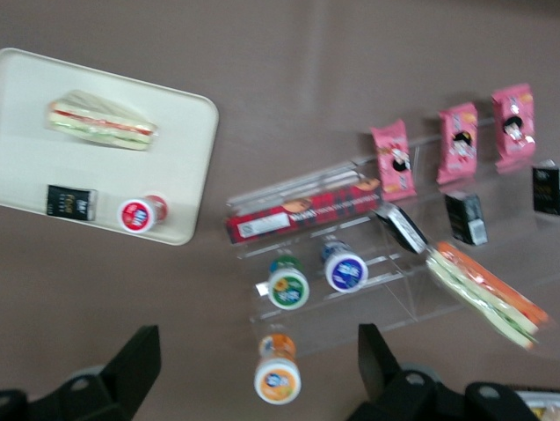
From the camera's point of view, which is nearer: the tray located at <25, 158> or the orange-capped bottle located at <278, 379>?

The orange-capped bottle, I think.

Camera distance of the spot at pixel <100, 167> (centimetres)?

Roughly 59.9 cm from the viewpoint.

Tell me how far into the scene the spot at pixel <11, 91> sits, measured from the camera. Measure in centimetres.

58.0 cm, roughly.

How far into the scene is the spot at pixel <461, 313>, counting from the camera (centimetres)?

The camera is 64.9 cm from the spot at pixel <461, 313>.

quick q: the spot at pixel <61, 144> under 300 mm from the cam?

no

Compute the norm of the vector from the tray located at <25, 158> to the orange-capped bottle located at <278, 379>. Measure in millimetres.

Estimated: 569 mm.

